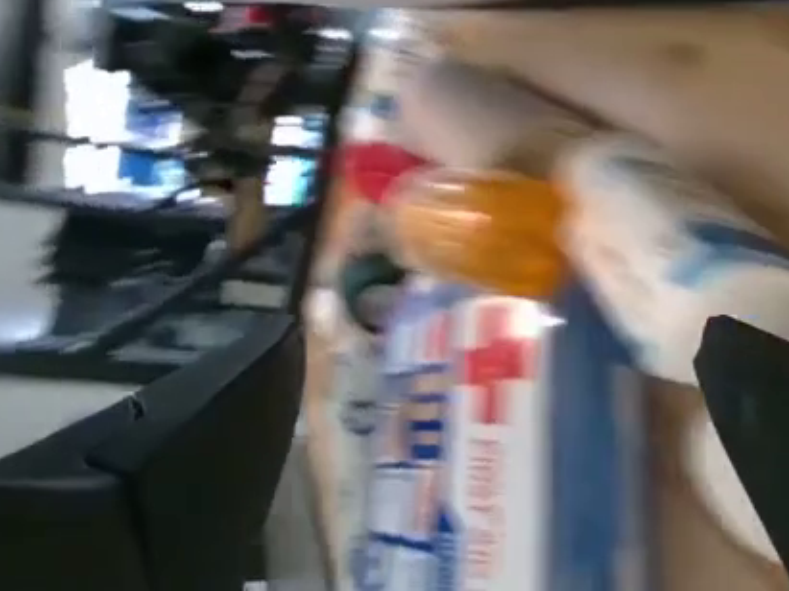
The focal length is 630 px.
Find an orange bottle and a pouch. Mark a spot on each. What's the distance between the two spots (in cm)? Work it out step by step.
Orange bottle: at (480, 229), depth ≈ 21.1 cm
Pouch: at (461, 401), depth ≈ 24.1 cm
Difference in the image plane ≈ 6.6 cm
Depth difference = 24.1 - 21.1 = 3.0 cm
Distance = √(difference in the image plane² + depth difference²) = √(6.6² + 3.0²) = 7.2 cm
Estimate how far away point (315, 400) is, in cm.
66.8
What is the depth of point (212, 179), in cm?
55.3
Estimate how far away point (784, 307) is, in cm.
14.7
